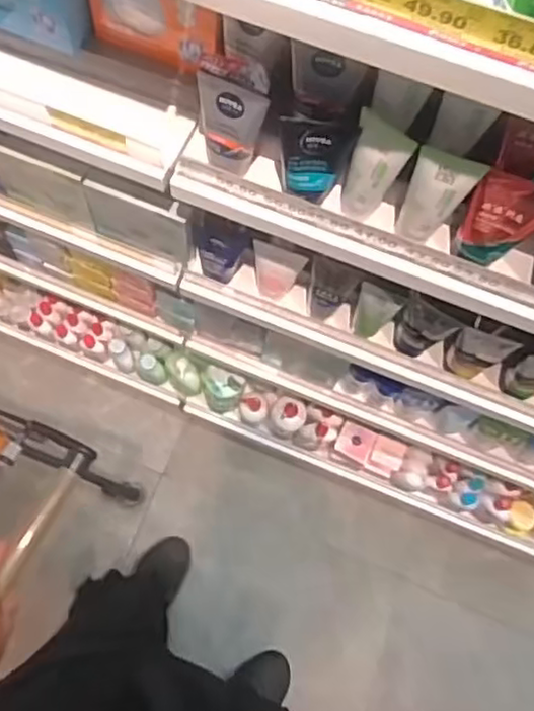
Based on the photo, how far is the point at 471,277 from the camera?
2.213 ft

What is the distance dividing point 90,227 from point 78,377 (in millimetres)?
859

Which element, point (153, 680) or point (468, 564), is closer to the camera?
point (153, 680)

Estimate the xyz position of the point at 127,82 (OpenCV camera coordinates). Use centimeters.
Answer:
(-16.0, -31.3, 70.5)

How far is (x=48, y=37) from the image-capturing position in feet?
2.173

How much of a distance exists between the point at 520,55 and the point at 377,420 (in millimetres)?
948

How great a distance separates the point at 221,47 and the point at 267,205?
0.167m

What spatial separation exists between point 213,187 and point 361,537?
1.138 metres

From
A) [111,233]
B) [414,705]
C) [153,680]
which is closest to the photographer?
[153,680]

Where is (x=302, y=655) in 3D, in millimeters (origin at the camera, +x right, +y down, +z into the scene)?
(75, 636, 1633)

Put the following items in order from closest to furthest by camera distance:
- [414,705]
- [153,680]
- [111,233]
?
[153,680]
[111,233]
[414,705]

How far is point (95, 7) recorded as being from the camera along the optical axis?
2.082ft

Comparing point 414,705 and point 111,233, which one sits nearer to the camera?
point 111,233

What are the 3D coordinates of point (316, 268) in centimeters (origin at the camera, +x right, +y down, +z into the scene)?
(6.4, -12.0, 86.1)

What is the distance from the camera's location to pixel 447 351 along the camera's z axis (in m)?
0.957

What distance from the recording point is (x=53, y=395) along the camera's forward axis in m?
1.759

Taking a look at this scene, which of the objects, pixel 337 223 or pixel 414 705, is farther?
pixel 414 705

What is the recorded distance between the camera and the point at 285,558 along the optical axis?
5.453ft

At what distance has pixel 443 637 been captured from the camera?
1600 mm

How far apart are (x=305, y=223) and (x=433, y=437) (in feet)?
2.304

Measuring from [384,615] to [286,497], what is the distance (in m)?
0.321

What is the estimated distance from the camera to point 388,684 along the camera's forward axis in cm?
160.1

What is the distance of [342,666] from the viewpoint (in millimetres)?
1620
